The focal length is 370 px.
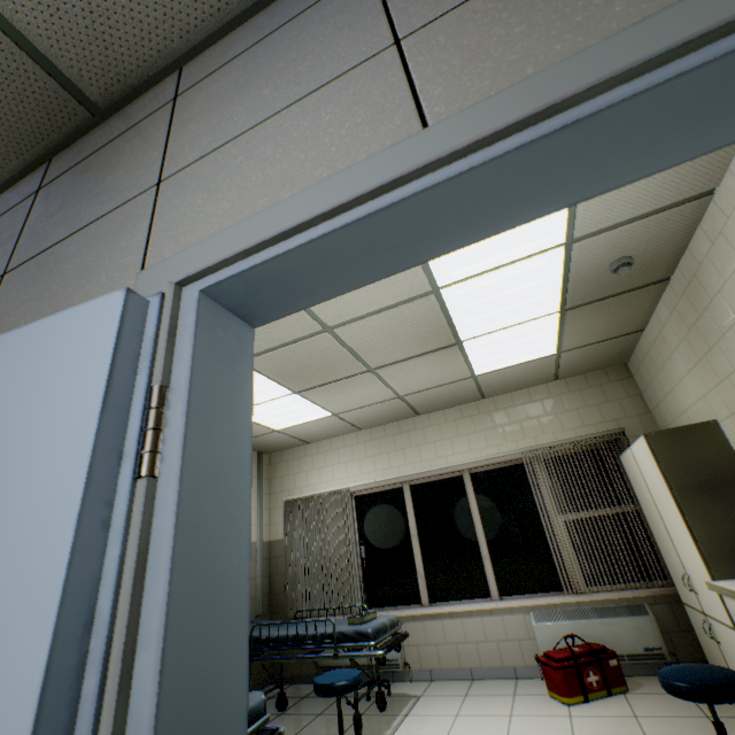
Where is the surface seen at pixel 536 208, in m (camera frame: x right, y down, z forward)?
(0.36, -0.33, 0.77)

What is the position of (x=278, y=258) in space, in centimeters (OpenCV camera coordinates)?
(-20, -24, 81)

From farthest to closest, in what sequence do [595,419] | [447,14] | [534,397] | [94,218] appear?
1. [534,397]
2. [595,419]
3. [94,218]
4. [447,14]

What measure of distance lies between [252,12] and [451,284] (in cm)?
205

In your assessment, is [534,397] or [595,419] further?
[534,397]

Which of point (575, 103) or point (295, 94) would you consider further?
point (295, 94)

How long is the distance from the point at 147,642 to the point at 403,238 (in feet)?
2.81

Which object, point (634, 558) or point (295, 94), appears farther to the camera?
point (634, 558)

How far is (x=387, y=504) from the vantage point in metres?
5.68

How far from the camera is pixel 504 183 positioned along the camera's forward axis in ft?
2.32

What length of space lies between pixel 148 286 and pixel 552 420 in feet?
17.1

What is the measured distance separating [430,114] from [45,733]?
1201 millimetres

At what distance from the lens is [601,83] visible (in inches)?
23.5

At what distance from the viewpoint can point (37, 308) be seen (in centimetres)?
119

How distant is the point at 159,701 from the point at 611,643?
198 inches

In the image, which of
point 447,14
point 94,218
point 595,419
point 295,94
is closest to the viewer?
point 447,14

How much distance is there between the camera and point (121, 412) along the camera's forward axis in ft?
2.36

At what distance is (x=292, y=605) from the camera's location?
17.8 feet

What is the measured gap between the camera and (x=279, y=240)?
0.80 m

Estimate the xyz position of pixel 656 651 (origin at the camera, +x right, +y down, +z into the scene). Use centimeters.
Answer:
(293, 288, 373)

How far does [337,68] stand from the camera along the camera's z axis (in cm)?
100

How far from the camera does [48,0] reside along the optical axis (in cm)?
127

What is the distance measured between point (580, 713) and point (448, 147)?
15.0 feet
